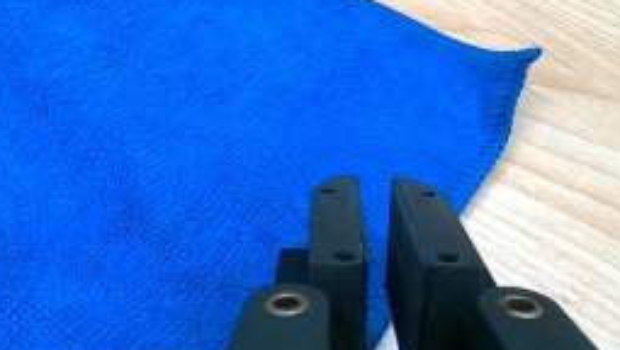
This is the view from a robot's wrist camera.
Q: How far is the point at column 3, row 258 located from the towel at column 57, row 117? Roughly is fine.
A: 47 millimeters
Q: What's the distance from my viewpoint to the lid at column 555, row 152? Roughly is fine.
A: I don't see the lid anywhere in the frame.
